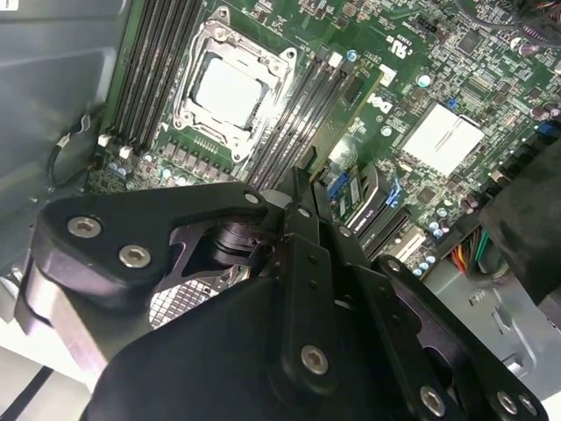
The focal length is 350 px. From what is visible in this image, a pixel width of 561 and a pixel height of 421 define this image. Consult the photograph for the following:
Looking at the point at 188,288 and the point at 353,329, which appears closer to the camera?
the point at 353,329

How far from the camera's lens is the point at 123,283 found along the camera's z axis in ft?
0.215

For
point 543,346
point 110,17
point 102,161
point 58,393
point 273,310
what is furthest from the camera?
point 58,393

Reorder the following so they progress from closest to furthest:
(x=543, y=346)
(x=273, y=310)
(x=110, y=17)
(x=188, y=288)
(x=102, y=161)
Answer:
(x=273, y=310), (x=543, y=346), (x=110, y=17), (x=102, y=161), (x=188, y=288)

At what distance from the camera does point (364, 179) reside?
0.255m

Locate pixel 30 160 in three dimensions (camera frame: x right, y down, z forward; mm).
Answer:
(-176, -34, 242)

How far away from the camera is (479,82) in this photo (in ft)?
0.803

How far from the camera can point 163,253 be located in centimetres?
7.6

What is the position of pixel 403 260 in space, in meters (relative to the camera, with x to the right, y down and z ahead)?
(0.111, 0.047, 0.309)

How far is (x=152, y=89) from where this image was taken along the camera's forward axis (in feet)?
0.914

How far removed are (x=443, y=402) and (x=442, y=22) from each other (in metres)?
0.243

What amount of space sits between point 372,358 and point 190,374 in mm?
41

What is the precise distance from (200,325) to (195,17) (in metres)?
0.246

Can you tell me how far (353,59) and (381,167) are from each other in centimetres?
9.0

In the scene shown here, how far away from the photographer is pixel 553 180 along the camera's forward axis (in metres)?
0.217

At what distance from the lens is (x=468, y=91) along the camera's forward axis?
24.8cm

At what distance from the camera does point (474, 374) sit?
3.34 inches

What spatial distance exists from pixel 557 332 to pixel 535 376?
2.8 cm

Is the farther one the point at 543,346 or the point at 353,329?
the point at 543,346

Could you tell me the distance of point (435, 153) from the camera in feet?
0.873

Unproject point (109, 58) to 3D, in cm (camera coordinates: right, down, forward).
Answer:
(-13.3, -11.7, 26.9)

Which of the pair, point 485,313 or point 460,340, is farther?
point 485,313

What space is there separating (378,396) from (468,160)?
0.831ft
